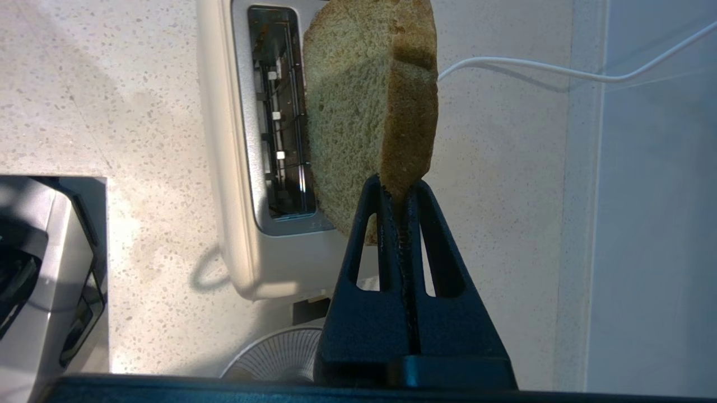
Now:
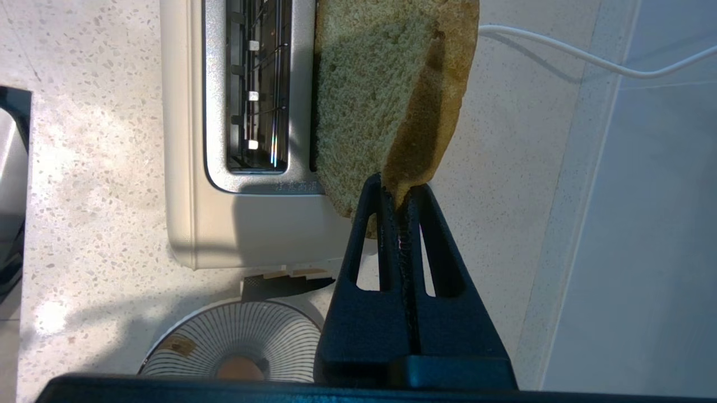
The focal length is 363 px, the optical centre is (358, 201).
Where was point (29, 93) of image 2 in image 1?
[104, 179]
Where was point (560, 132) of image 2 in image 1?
[557, 138]
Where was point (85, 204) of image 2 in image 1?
[152, 262]
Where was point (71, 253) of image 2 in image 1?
[144, 305]
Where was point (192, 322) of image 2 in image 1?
[248, 355]
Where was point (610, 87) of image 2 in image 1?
[597, 90]
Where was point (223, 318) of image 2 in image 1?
[274, 349]
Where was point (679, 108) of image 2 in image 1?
[662, 101]
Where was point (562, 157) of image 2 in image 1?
[564, 161]
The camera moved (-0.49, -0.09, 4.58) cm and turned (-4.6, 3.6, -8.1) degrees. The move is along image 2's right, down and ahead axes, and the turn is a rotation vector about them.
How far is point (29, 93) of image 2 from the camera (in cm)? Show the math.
In image 1: (104, 179)
Lens distortion: small
With the camera's turn undone = (104, 179) rotated by (4.6, -3.6, 8.1) degrees = (73, 108)
Shift in x = 73 - 29 = 44 px
Pixels from centre = 73 - 358 = -285 px
Depth = (focal length * move right - pixels from centre * move ahead) / shift = (363 * (-0.49) - (-285) * 4.58) / 44 = (-177.87 - (-1305.3)) / 44 = 1127.43 / 44 = 25.6 cm
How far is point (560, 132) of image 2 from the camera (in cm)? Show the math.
In image 1: (557, 138)
Lens distortion: small
With the camera's turn undone = (557, 138) rotated by (4.6, -3.6, 8.1) degrees = (540, 137)
Shift in x = 540 - 560 = -20 px
Pixels from centre = 540 - 358 = 182 px
Depth = (focal length * move right - pixels from centre * move ahead) / shift = (363 * (-0.49) - 182 * 4.58) / (-20) = (-177.87 - 833.56) / (-20) = -1011.43 / (-20) = 50.6 cm
